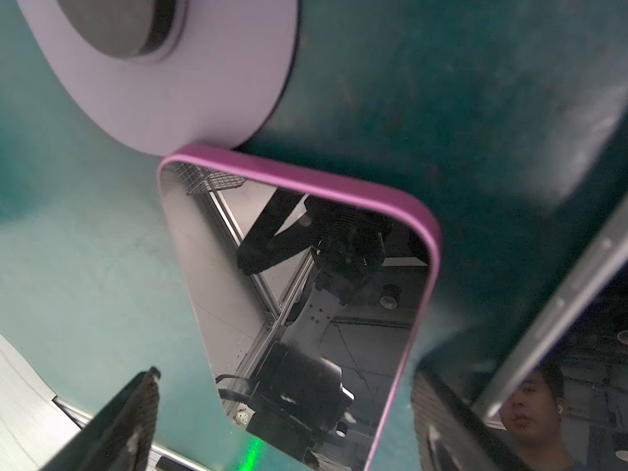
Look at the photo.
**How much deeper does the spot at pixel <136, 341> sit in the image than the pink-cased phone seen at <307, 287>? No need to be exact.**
Around 9 centimeters

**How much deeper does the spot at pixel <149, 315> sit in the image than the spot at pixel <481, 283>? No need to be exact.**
Around 8 centimeters

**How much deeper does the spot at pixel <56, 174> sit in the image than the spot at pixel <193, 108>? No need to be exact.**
Around 4 centimeters

